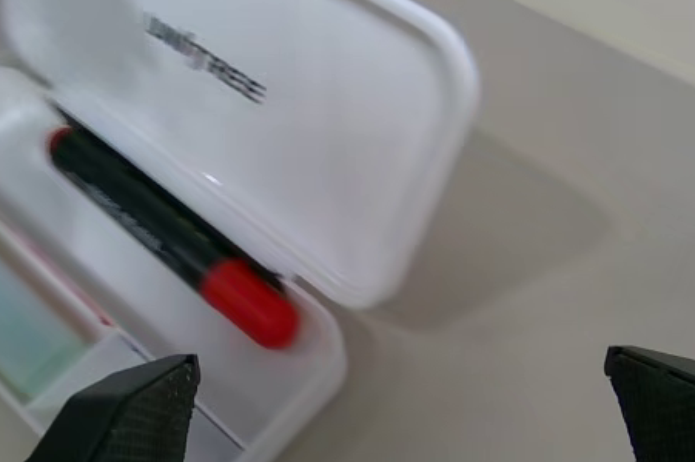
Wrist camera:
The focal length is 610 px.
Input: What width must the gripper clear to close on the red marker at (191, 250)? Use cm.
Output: I'd put it at 1.7 centimetres.
